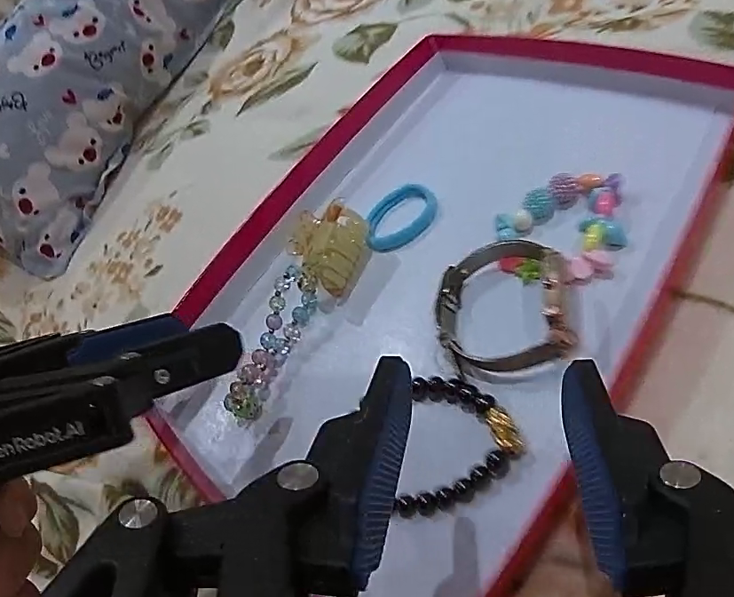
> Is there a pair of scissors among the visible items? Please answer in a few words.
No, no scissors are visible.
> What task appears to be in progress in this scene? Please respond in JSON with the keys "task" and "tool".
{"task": "picking up or sorting small accessories", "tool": "two-jawed gripper"}
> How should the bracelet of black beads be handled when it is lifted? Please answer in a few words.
Grip gently, without pulling the beads.
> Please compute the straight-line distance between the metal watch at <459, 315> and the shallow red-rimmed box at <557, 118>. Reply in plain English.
A string stretched from the metal watch at <459, 315> to the shallow red-rimmed box at <557, 118> would measure 12.6 cm.
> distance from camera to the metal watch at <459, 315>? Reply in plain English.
Along the camera's viewing axis, the metal watch at <459, 315> is 23.2 cm out.
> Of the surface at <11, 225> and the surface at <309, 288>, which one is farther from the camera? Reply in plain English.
Ranking the surface at <309, 288> and the surface at <11, 225> by depth, the farther comes out as the surface at <11, 225>.
